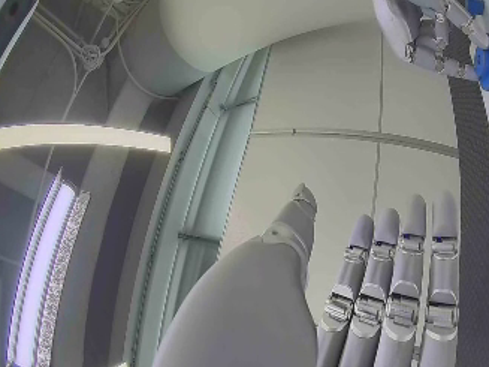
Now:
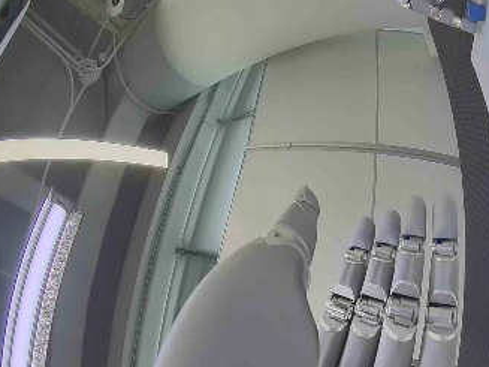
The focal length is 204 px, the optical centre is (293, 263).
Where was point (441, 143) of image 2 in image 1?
[442, 133]
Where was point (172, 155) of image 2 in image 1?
[175, 140]
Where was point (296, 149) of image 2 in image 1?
[299, 135]
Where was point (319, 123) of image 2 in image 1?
[322, 111]
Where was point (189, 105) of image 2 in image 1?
[192, 91]
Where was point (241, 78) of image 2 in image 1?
[244, 64]
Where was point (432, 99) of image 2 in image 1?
[435, 91]
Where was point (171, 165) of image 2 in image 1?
[174, 150]
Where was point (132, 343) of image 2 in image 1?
[134, 327]
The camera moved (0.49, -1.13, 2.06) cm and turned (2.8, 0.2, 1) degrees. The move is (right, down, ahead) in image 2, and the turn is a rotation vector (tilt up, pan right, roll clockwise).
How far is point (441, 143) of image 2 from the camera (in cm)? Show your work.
In image 1: (442, 133)
Lens distortion: too large to triangulate
Depth by eye ≈ 79.8 cm
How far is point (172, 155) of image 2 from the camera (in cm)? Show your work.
In image 1: (175, 140)
Lens distortion: too large to triangulate
Depth by eye ≈ 134.9 cm
